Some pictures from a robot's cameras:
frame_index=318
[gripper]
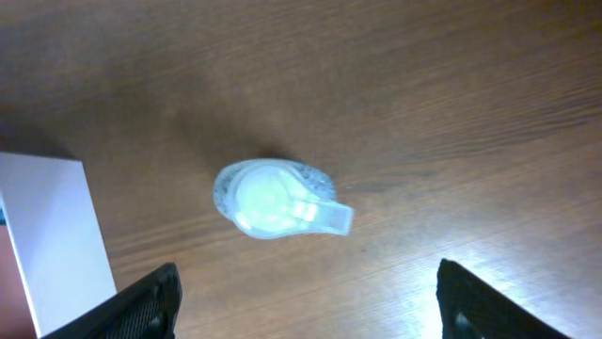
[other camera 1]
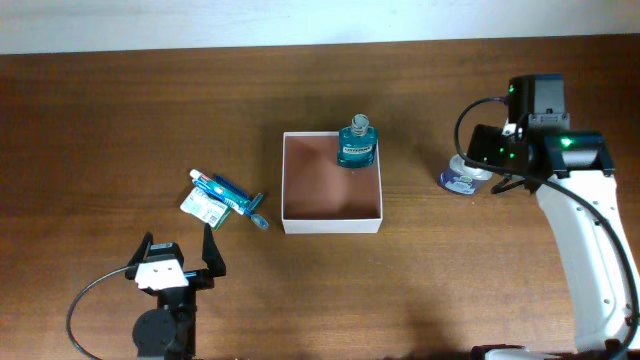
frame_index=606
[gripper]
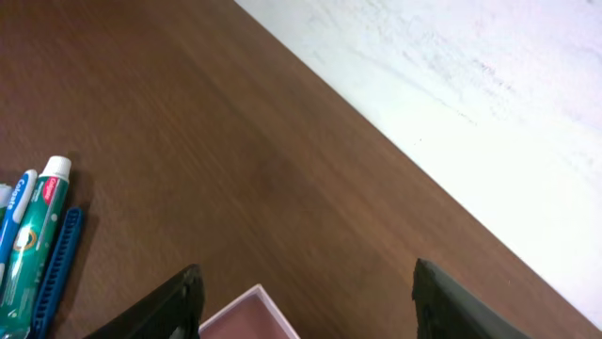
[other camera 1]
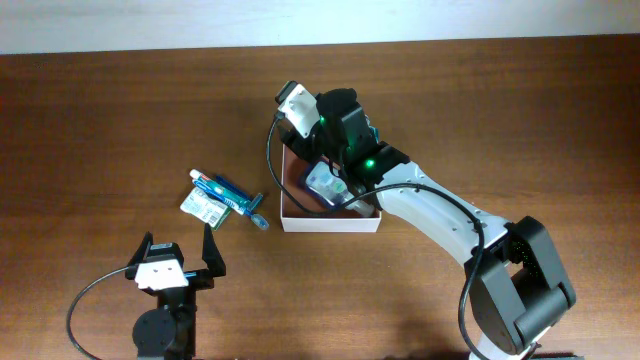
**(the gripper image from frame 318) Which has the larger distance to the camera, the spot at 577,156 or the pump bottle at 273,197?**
The spot at 577,156

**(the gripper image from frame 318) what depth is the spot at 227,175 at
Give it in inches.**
8.1 in

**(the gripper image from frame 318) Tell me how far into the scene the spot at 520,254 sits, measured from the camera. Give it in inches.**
11.9 in

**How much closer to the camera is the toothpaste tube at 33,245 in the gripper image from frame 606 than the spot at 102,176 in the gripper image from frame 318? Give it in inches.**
2.9 in

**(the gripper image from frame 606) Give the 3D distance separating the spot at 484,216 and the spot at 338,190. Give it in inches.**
7.4 in

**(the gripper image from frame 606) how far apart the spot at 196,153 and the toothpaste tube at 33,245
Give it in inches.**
6.1 in

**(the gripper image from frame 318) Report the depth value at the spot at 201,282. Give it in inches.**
11.7 in

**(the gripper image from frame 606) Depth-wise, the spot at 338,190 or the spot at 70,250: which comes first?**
The spot at 70,250

